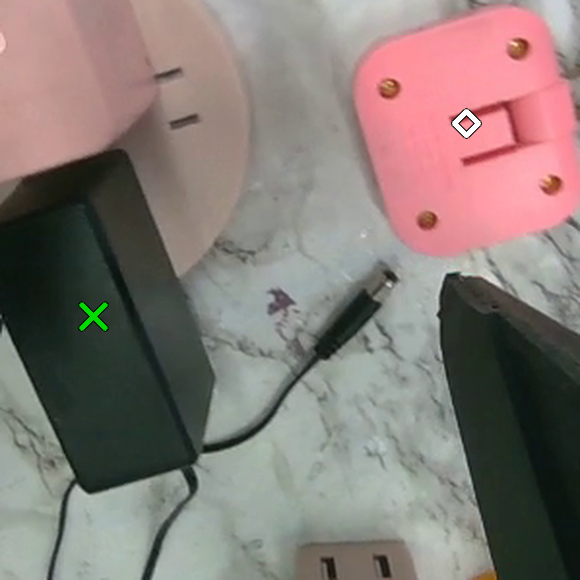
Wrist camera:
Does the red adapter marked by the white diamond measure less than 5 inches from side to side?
Yes
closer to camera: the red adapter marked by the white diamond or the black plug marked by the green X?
black plug
